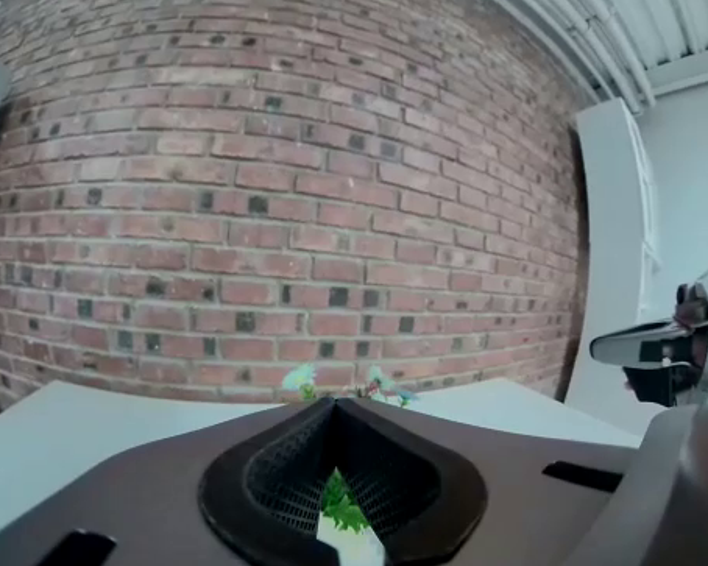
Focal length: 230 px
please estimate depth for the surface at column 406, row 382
580 millimeters
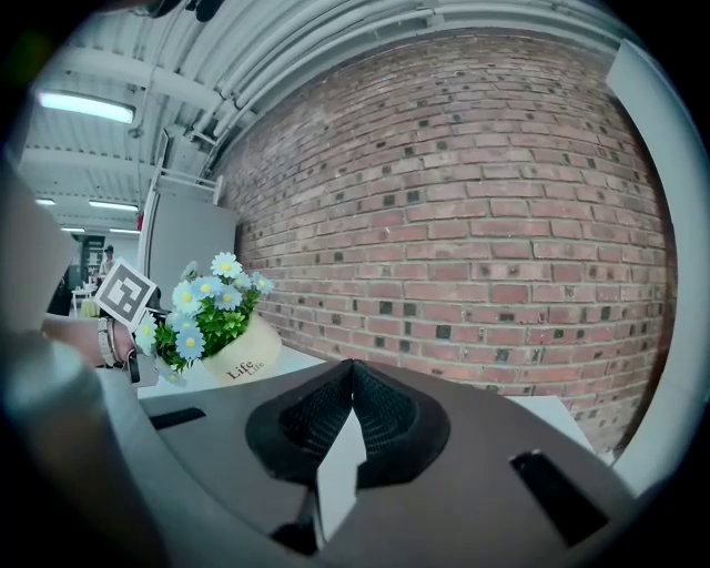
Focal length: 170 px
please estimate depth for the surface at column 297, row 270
714 millimeters
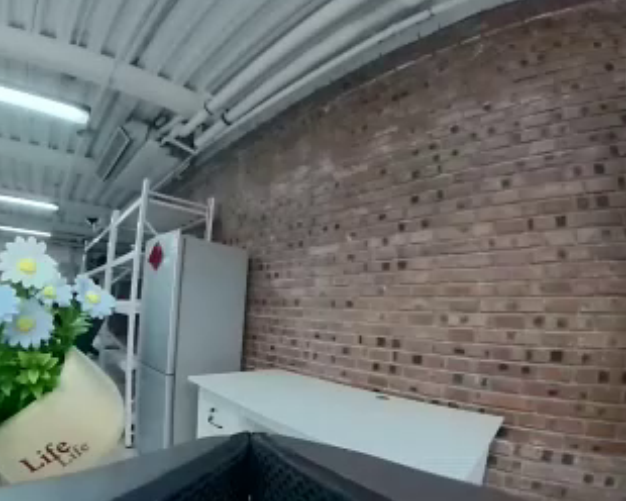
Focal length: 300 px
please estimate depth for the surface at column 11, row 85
1390 millimeters
